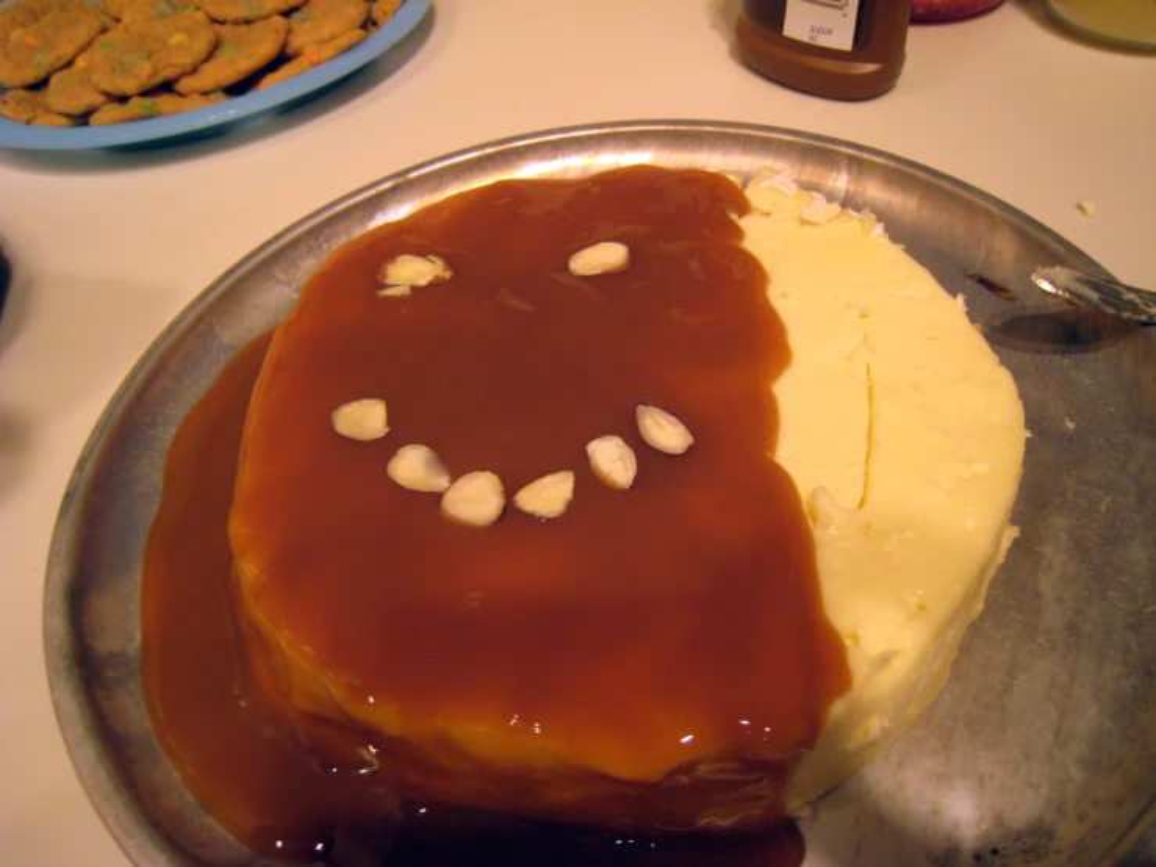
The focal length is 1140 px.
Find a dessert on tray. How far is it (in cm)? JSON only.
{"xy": [617, 498], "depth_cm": 32.5}
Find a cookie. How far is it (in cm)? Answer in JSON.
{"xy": [150, 107], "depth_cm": 52.1}
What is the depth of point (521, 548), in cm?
31.5
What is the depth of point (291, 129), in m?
0.551
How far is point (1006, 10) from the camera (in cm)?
59.5
